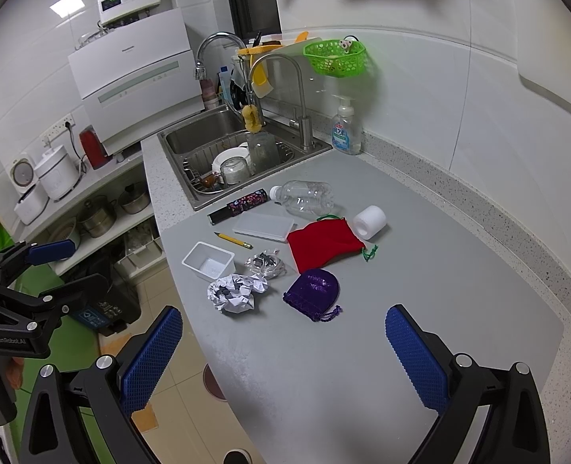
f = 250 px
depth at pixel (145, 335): 78 millimeters.
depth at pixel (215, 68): 1032 millimeters.
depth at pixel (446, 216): 408 millimeters.
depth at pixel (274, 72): 750 millimeters.
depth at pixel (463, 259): 336 millimeters.
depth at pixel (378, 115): 500 millimeters.
